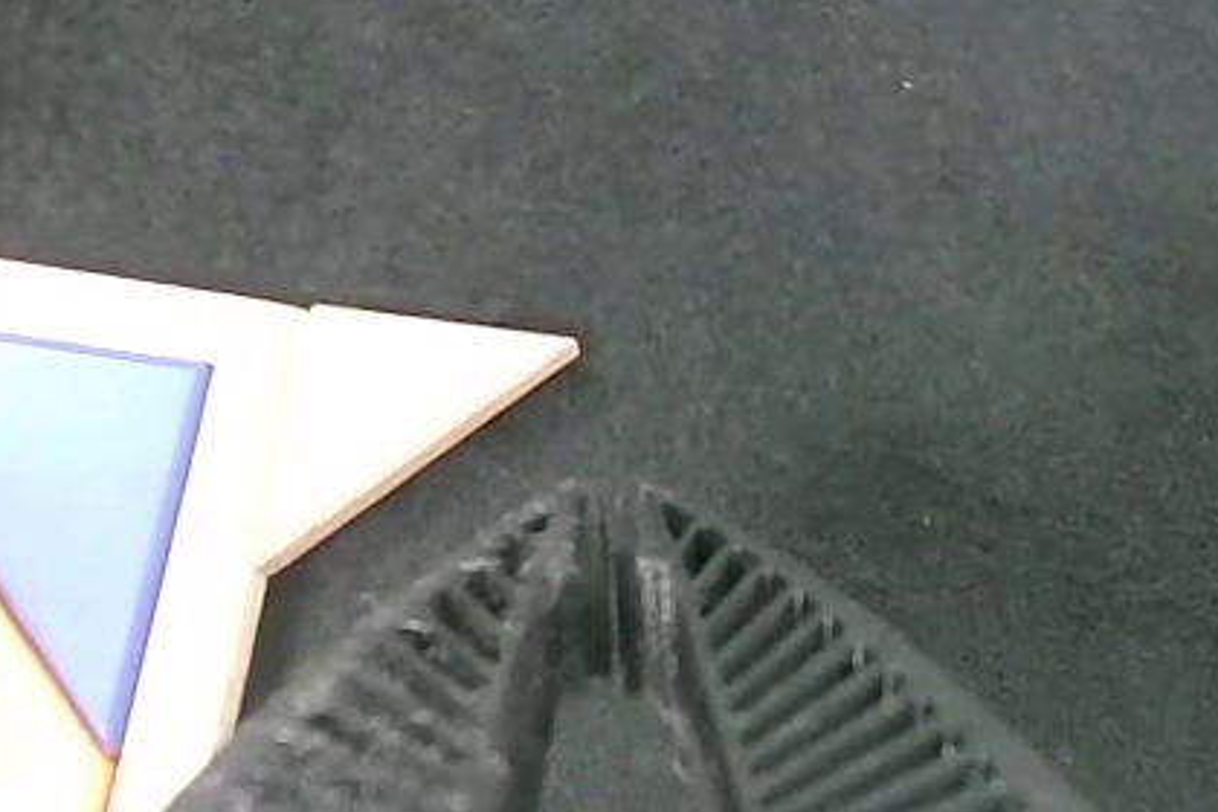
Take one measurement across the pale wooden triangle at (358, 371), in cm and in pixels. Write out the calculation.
Physical size ≈ 2.5 cm
Endpoints: (313, 308), (425, 464)
Apparent size = √((425 − 313)² + (464 − 308)²) = 192 px
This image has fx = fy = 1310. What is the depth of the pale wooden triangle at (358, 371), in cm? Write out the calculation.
Depth = focal length × physical size ÷ apparent size = 1310 × 2.5 ÷ 192 = 17.1 cm
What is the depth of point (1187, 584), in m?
0.18
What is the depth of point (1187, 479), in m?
0.19
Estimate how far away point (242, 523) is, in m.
0.17
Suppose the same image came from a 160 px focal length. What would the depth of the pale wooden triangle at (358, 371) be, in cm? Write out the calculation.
Depth = focal length × physical size ÷ apparent size = 160 × 2.5 ÷ 192 = 2.1 cm
